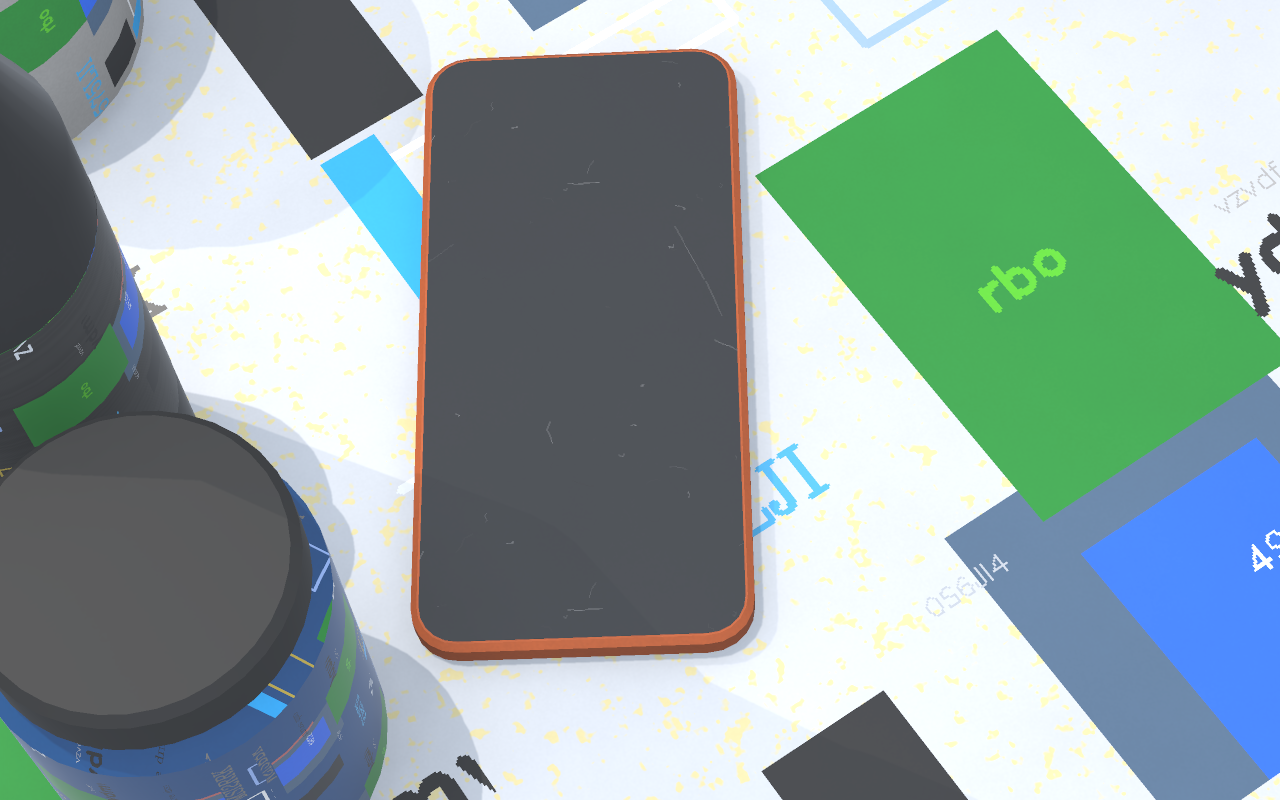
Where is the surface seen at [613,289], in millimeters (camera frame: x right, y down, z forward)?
(-6, -26, 632)

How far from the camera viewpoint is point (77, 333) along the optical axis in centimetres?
52.3

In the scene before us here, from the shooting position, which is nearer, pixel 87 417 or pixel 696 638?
pixel 87 417

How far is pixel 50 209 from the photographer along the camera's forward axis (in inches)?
19.51

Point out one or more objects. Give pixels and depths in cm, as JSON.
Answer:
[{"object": "jar", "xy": [178, 622], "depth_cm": 49.7}]

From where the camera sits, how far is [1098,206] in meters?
0.644

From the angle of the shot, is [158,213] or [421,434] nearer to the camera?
[421,434]

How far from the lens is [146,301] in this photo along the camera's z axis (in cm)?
64.7

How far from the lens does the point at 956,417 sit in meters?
0.620

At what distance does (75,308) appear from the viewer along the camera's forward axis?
0.518m

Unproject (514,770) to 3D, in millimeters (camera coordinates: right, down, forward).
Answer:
(-27, 81, 586)

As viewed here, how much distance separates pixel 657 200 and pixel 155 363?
0.137 meters

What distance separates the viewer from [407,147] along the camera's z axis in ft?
2.177

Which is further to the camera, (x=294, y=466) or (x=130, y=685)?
(x=294, y=466)

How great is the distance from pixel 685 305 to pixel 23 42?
0.167 m

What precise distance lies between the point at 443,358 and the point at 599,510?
55mm

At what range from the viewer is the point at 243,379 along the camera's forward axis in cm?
63.6

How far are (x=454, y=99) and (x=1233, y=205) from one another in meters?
0.191
